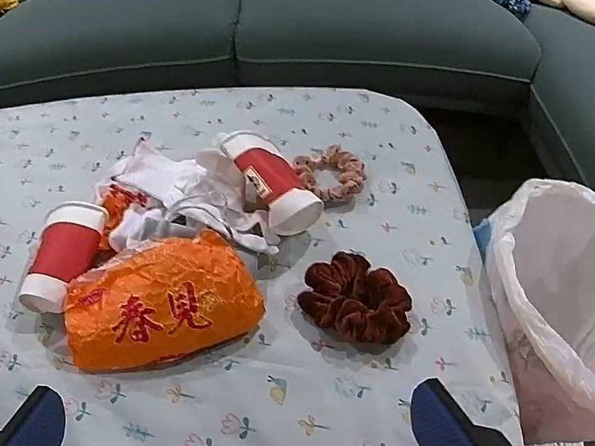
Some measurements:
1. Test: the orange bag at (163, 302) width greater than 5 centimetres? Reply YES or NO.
YES
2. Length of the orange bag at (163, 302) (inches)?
5.5 inches
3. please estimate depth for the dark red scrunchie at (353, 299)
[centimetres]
32.4 centimetres
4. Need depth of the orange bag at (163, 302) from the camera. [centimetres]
29.9 centimetres
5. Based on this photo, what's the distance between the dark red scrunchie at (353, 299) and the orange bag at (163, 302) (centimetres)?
14.2 centimetres
